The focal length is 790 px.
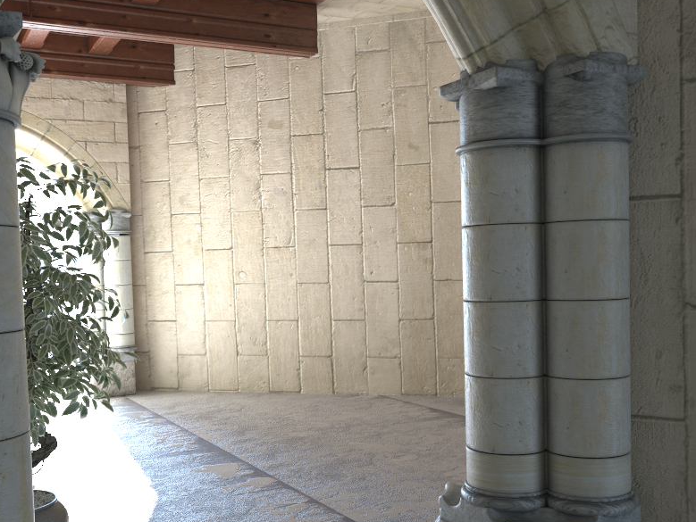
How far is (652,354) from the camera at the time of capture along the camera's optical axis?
8.13 feet

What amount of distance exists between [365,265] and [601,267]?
4.82m

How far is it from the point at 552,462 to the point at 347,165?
5.01m

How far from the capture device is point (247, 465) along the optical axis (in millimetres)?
4637

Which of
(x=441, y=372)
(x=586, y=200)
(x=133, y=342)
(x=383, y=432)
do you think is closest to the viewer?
(x=586, y=200)

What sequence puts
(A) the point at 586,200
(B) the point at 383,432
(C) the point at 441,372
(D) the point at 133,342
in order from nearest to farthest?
(A) the point at 586,200
(B) the point at 383,432
(C) the point at 441,372
(D) the point at 133,342

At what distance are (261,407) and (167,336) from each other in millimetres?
1534

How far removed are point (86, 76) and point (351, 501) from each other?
4945 mm

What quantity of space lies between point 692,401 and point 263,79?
565cm

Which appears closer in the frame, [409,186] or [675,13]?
[675,13]

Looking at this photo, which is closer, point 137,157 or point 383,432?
point 383,432

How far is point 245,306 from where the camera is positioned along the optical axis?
7.40m

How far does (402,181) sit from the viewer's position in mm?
7020

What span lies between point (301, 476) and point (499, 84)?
2.74m

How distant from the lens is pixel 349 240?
7143 millimetres

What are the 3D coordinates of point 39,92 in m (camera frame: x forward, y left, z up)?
(7.07, 2.76, 1.51)

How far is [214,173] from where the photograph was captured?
7.47 meters

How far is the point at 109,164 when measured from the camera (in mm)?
7368

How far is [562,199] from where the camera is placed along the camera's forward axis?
2.36m

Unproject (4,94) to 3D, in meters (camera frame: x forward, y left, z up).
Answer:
(1.69, 0.74, 0.36)

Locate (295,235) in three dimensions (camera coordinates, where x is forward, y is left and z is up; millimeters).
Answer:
(7273, 485, 236)

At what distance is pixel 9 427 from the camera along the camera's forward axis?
1.67 metres

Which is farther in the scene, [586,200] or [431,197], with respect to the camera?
[431,197]
